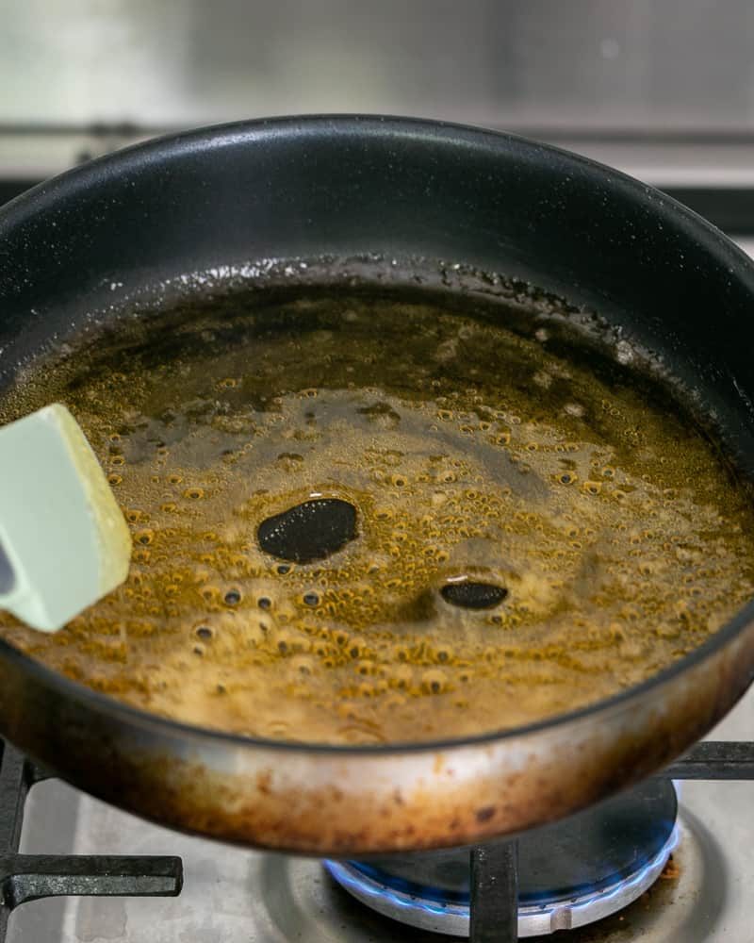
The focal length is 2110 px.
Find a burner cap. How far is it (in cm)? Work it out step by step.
Position in the image: (546, 869)
Endpoints: (362, 901), (676, 841)
Size in the image = sqrt((676 - 362)^2 + (901 - 841)^2) = 320 px
Physical size: about 9.8 cm
Depth = focal length * physical size / size in the image = 2110 * 9.8 / 320 = 64.6 cm
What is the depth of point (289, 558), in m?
0.634
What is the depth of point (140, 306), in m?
0.736
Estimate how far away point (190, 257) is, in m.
0.743
